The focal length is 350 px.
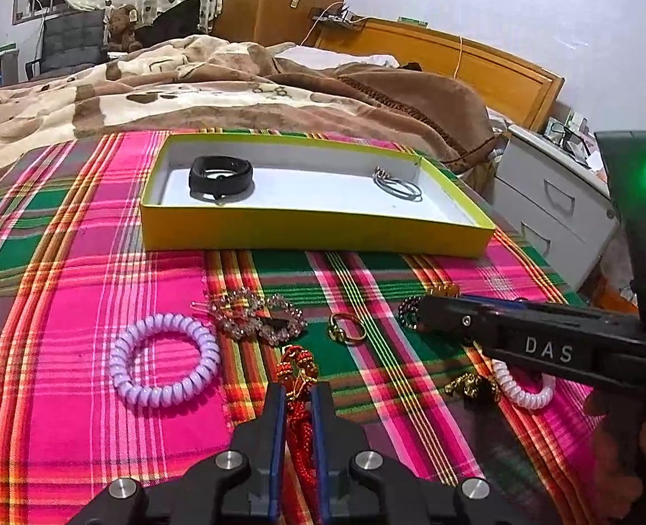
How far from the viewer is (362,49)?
165.4 centimetres

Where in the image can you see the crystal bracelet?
(257, 315)

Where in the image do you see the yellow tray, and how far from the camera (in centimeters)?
[304, 235], 23.5 centimeters

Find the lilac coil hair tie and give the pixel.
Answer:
(164, 359)

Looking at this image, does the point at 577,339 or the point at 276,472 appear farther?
the point at 577,339

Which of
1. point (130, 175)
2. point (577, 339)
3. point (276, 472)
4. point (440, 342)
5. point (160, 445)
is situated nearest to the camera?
point (276, 472)

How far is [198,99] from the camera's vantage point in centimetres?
70.8

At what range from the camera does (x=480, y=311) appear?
154mm

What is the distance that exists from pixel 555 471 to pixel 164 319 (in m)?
0.235

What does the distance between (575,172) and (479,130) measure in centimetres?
29.2

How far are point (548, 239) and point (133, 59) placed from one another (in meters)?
1.582

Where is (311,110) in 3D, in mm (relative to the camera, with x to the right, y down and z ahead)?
(-24, -386, 818)

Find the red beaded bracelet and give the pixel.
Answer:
(298, 376)

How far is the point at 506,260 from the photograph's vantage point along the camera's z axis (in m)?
0.307

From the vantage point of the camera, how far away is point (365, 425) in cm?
14.7

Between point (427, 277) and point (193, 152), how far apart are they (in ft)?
0.804

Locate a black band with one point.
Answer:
(221, 178)

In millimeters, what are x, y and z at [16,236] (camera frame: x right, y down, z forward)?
(-234, -29, 189)

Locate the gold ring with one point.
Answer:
(347, 329)

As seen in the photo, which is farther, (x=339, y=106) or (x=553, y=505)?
(x=339, y=106)

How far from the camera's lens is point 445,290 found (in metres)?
0.245

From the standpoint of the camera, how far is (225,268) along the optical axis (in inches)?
8.32

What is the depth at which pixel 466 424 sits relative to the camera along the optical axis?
6.17 inches
